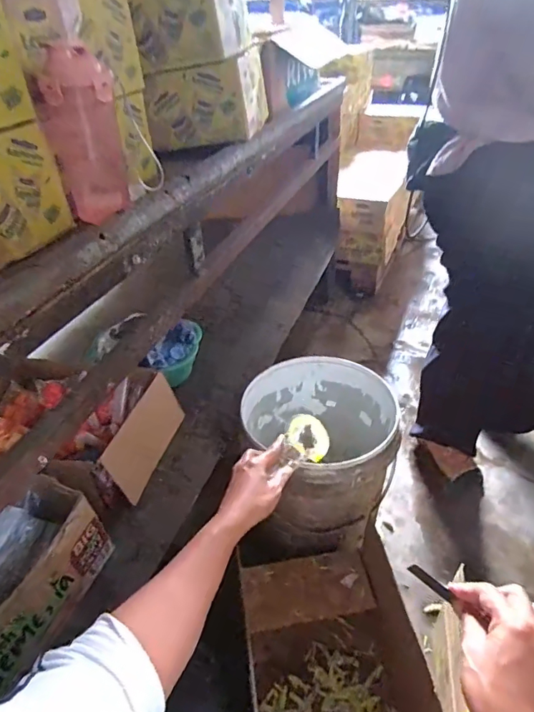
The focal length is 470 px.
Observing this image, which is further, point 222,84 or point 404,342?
point 404,342

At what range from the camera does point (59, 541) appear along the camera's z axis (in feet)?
2.003

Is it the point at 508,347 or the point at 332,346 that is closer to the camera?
the point at 508,347

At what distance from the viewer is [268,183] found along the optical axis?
41.04 inches

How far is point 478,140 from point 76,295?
0.618 m

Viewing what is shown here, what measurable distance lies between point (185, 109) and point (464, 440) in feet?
3.193

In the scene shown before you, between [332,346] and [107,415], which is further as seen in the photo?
[332,346]

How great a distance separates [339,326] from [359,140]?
103.9cm

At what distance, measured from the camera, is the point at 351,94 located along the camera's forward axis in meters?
2.083

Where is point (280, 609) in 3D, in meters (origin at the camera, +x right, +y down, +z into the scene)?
(0.024, 0.451, 0.829)

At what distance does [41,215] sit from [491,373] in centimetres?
102.2

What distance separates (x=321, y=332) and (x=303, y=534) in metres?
0.974

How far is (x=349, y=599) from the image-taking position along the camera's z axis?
0.822 metres

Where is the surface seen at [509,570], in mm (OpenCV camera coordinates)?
(522, 462, 1004)

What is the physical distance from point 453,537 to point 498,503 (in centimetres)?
13.3

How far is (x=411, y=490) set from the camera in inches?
45.82

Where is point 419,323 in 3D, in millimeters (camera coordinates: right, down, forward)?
(519, -111, 1585)

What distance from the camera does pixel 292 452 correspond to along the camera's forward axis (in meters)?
0.672

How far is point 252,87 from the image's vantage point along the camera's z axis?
2.818 ft

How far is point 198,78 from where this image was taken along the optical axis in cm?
78.4

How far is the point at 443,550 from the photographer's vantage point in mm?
1084

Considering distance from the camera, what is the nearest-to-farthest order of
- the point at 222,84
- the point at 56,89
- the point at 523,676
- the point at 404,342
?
the point at 523,676 < the point at 56,89 < the point at 222,84 < the point at 404,342

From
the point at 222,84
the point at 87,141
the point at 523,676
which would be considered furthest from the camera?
the point at 222,84
